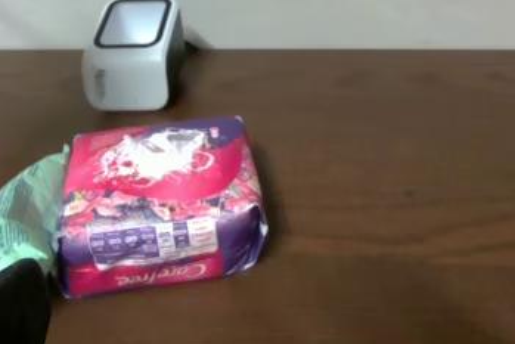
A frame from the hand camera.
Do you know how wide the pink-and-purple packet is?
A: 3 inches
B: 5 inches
B
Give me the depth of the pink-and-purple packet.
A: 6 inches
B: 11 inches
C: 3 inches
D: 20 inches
B
